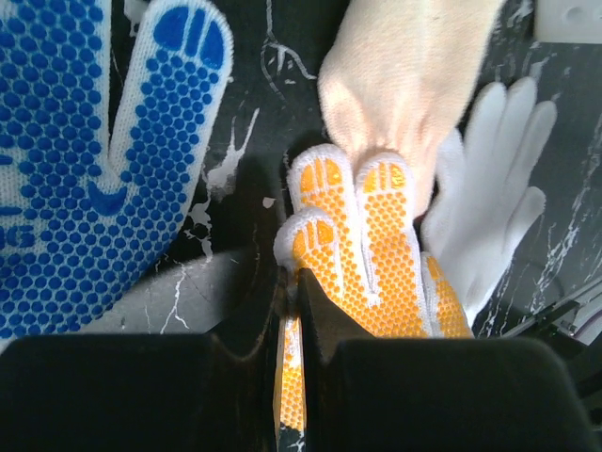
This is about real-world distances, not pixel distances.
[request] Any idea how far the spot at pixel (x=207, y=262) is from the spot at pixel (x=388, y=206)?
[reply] Somewhere around 8.5 cm.
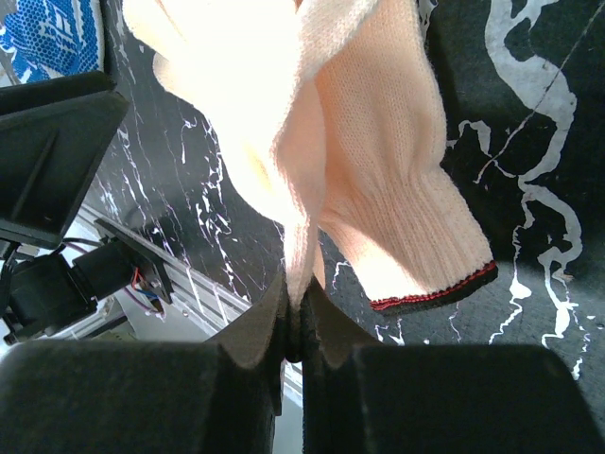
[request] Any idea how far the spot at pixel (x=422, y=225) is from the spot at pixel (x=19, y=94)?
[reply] Somewhere around 22.5 cm.
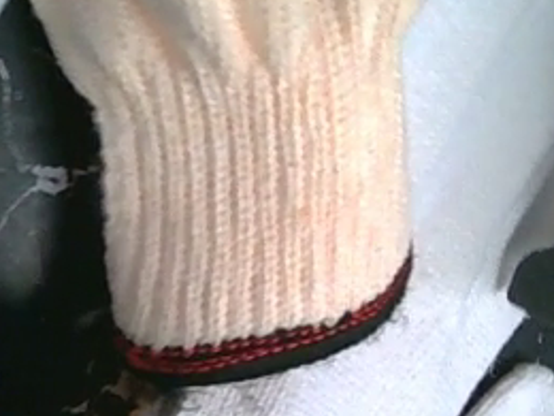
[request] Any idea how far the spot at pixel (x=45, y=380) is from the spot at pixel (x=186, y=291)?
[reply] Somewhere around 3.4 cm.
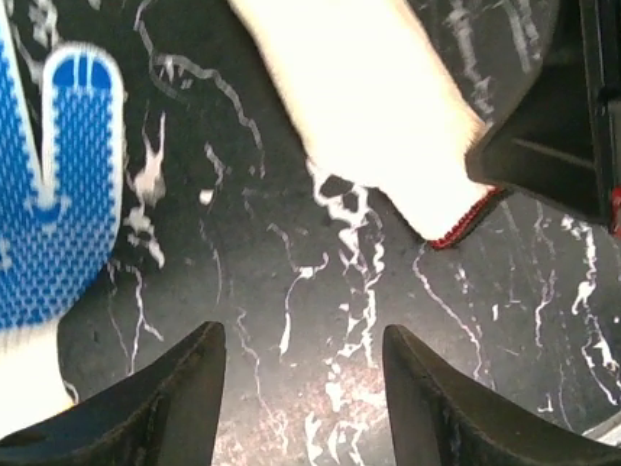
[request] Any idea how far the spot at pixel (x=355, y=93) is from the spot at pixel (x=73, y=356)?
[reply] Somewhere around 16.8 cm.
